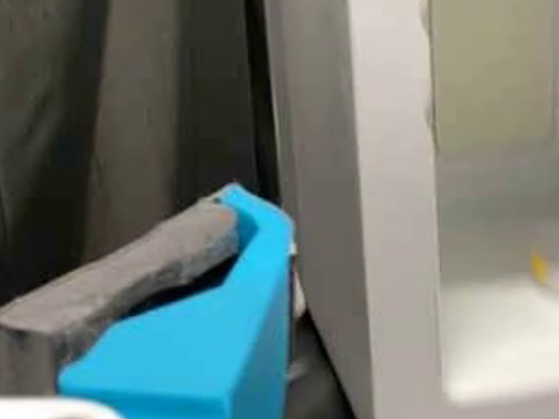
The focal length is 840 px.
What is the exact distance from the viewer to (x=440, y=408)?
0.336 m

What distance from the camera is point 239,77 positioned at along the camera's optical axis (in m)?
0.712

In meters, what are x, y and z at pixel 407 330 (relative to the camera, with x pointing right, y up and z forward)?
(0.049, -0.046, 0.325)

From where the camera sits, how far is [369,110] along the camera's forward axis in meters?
0.300

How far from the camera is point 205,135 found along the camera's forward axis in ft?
2.363

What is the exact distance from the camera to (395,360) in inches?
12.95

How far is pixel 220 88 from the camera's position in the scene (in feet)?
2.331

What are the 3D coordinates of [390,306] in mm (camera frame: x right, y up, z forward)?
(42, -37, 322)

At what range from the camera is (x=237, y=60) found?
707mm

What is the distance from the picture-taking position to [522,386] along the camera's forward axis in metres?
0.335

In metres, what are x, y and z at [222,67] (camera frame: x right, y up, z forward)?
(-0.048, 0.120, 0.705)

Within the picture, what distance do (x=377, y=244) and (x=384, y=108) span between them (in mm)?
52

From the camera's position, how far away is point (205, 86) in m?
0.707
